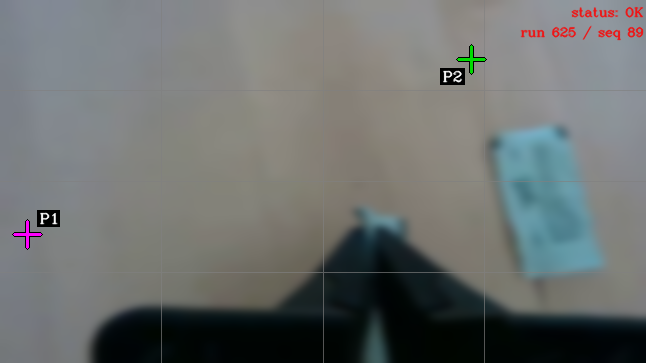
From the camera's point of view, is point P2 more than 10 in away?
no
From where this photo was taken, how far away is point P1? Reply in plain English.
5.4 in, roughly.
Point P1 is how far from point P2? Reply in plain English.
Straight line: 8.2 in.
